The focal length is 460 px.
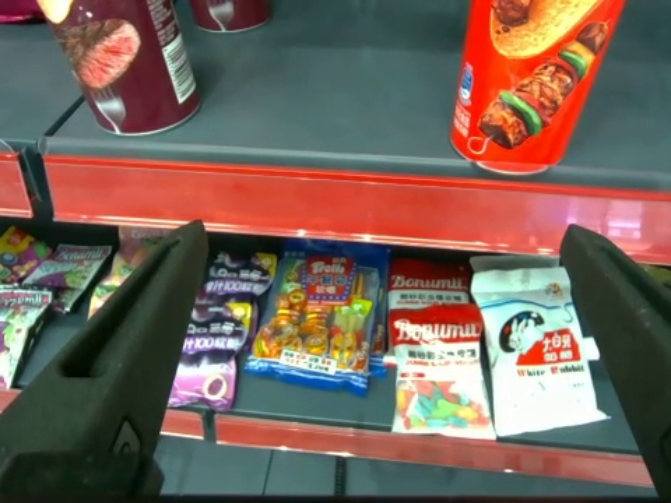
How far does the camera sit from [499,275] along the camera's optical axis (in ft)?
1.997

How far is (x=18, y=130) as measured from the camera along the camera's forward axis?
0.966 ft

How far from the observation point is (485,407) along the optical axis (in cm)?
55.8

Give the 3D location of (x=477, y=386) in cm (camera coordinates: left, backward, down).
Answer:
(-17.7, -56.6, 16.8)

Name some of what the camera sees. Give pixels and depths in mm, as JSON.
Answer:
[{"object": "snack bags", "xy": [319, 315], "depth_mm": 621}]

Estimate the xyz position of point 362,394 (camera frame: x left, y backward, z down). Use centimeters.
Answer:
(-3.5, -57.7, 18.1)

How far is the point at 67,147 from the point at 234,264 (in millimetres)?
438

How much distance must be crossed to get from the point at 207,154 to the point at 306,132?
5.9 cm

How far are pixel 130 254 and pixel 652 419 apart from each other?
0.752 metres

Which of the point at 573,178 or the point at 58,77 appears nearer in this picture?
the point at 573,178

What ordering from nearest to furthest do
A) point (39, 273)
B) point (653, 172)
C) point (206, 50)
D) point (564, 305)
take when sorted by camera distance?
point (653, 172)
point (206, 50)
point (564, 305)
point (39, 273)

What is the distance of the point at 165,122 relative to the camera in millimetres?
282

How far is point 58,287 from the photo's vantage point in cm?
70.6

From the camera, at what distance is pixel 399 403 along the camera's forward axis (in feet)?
1.854

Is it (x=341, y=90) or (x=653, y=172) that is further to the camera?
(x=341, y=90)

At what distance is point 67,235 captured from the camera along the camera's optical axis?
30.76 inches

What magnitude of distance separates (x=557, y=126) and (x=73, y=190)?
0.900 feet

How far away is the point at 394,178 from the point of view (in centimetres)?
24.8
